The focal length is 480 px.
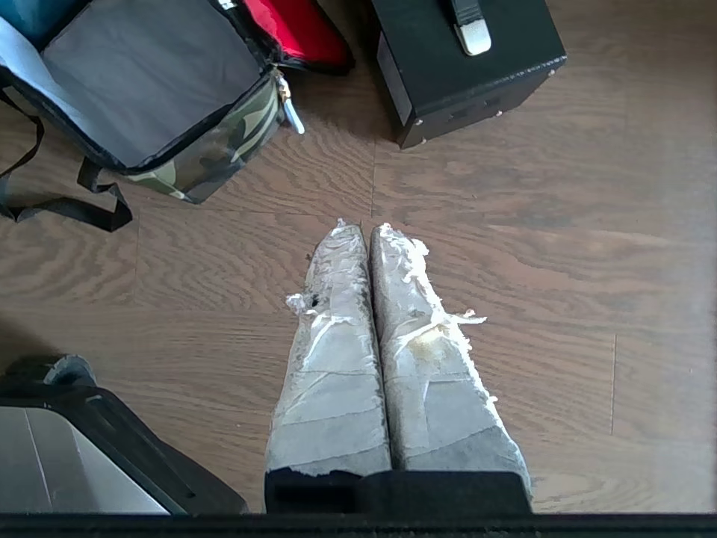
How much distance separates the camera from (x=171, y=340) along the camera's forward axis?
0.601 metres

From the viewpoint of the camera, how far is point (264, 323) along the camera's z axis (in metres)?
0.608

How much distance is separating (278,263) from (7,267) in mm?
359

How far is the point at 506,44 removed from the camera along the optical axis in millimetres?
489

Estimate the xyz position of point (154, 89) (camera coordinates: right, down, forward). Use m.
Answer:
(-0.270, -0.236, 0.609)

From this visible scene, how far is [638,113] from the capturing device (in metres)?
0.641

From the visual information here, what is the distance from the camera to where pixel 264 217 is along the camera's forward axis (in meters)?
0.614

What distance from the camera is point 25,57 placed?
1.702 ft

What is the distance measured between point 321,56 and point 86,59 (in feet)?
1.058

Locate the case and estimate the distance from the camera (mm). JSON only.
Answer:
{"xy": [464, 75], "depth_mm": 487}

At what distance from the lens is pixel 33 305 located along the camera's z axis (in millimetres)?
593

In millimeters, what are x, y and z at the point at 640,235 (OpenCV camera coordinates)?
(357, -43, 634)

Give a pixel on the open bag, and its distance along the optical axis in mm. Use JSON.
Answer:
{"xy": [203, 146], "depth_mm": 474}

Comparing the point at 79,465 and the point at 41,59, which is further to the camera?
the point at 41,59

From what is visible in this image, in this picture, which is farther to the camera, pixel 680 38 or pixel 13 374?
pixel 680 38

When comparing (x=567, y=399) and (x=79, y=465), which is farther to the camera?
(x=567, y=399)

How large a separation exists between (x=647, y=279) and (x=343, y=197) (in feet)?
1.319

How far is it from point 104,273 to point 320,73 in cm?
37.3

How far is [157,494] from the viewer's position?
37.4 centimetres
